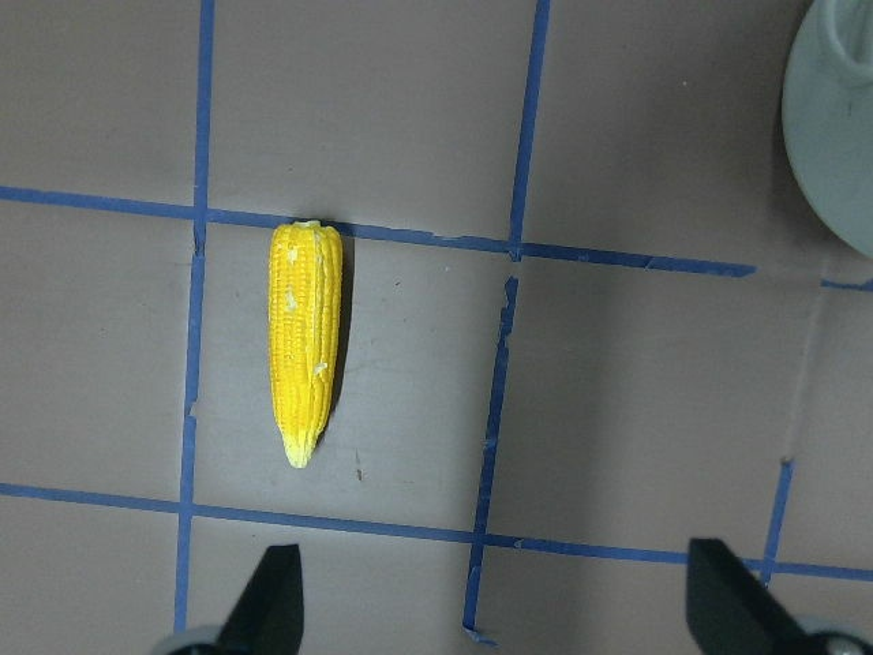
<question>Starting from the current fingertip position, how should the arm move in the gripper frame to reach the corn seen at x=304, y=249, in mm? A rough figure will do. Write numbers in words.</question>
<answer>left by one hundred seven millimetres, then up by eighty-four millimetres, then forward by two hundred ninety-one millimetres</answer>
